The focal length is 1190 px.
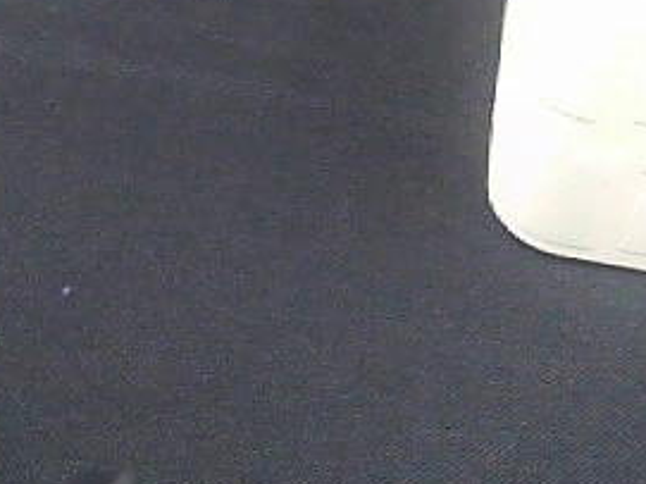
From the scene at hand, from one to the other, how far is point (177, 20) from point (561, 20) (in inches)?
8.79

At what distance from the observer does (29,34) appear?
51.8 cm

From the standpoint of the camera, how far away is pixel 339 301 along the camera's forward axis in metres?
0.437

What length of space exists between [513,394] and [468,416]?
0.019 meters

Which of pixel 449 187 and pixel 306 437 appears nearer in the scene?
pixel 306 437

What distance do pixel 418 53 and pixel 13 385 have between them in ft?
0.732

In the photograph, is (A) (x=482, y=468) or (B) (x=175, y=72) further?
(B) (x=175, y=72)

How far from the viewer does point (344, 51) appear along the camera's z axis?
0.519 metres

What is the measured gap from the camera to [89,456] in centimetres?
39.6

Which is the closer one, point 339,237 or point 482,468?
point 482,468

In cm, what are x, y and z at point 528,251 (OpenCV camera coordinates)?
(7.9, 0.4, 45.4)

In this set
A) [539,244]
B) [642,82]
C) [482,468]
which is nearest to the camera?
[642,82]

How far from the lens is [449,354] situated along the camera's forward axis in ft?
1.388

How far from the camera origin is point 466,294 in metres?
0.440

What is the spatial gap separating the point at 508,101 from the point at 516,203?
0.047m

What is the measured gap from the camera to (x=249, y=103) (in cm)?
49.8

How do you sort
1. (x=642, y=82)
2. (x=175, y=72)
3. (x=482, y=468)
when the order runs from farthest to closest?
(x=175, y=72) → (x=482, y=468) → (x=642, y=82)

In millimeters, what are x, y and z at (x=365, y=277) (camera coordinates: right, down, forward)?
(16, 13, 444)

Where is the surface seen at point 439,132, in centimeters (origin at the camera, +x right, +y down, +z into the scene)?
(4.8, -4.6, 49.1)

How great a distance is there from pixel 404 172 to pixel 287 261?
6.5 cm

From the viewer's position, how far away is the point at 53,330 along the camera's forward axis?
1.395 feet

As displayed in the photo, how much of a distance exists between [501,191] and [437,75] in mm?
88

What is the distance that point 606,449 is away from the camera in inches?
15.78
